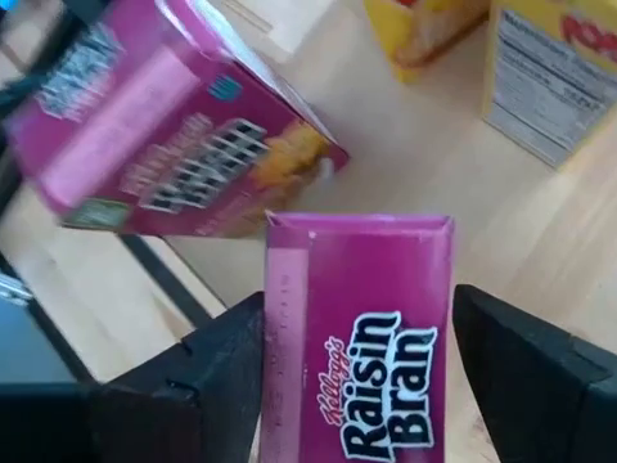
Looking at this photo, would you say the surface at (172, 142) is nearer to the camera than the surface at (330, 264)?
a. No
b. Yes
Answer:
a. No
Looking at this photo, would you say the surface at (221, 374) is nearer to the camera than the surface at (603, 226)?
a. Yes
b. No
Answer:
a. Yes
Looking at this photo, would you say the surface at (474, 245) is nearer to the camera than the surface at (115, 46)?
a. No
b. Yes
Answer:
a. No
Need depth of the surface at (392, 52) from the camera.
a. 0.182 m
b. 0.110 m
Answer:
a. 0.182 m
